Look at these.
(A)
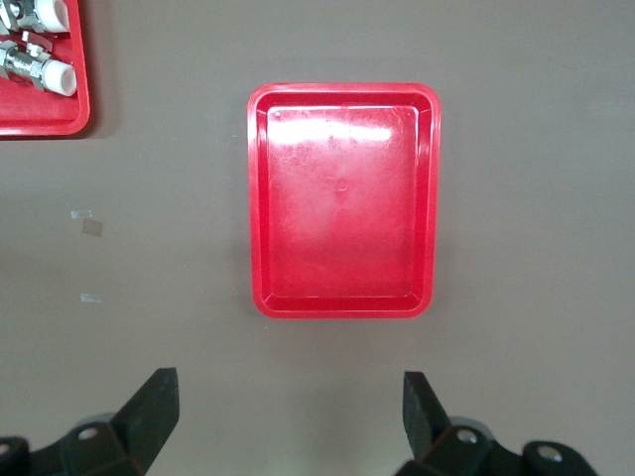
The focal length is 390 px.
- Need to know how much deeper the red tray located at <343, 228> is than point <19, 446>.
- 18.5 in
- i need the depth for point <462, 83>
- 21.3 in
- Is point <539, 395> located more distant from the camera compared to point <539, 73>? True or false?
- true
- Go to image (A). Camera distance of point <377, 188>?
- 22.3 in
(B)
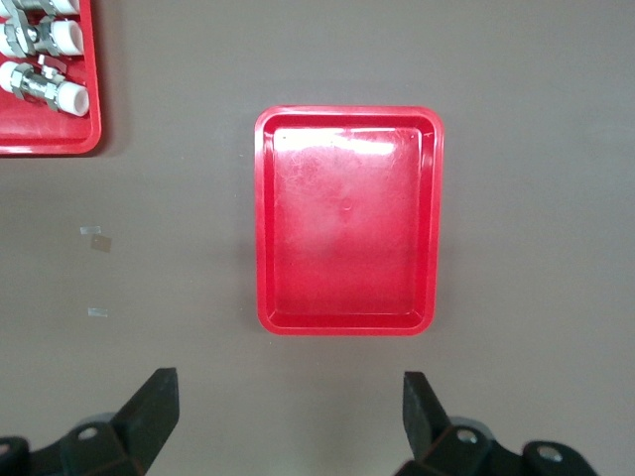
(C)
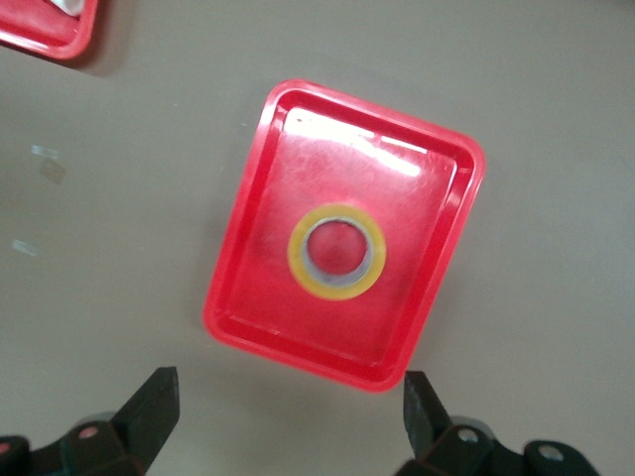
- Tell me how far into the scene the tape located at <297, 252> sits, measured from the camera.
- 18.8 in
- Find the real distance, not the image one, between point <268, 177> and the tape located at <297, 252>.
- 4.0 in
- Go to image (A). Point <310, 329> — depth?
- 23.8 in
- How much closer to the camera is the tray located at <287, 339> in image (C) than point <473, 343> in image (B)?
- 4.0 in
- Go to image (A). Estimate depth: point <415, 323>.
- 23.7 in
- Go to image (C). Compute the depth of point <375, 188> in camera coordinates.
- 18.7 in
